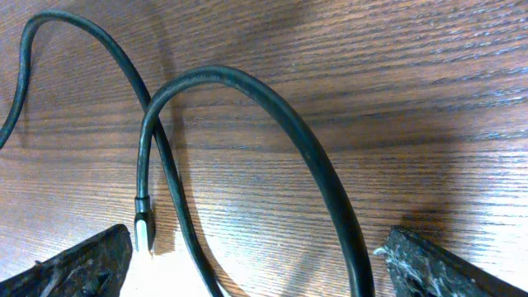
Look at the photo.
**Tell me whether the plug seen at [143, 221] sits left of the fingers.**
Yes.

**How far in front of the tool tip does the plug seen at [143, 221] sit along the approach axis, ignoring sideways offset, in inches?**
1.8 inches.

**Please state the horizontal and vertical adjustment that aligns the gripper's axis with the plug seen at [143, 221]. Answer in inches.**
Left by 2.6 inches; down by 1.1 inches.

